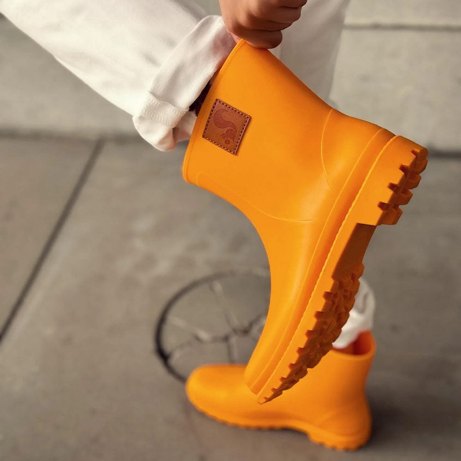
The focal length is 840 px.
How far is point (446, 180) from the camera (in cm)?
151.9
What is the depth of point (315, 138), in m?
0.806
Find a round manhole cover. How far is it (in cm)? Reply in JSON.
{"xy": [213, 321], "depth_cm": 122.2}
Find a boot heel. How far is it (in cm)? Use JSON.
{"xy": [390, 183], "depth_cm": 75.5}
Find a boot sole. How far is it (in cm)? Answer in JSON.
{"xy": [347, 261], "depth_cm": 80.3}
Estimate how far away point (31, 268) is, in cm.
135.2
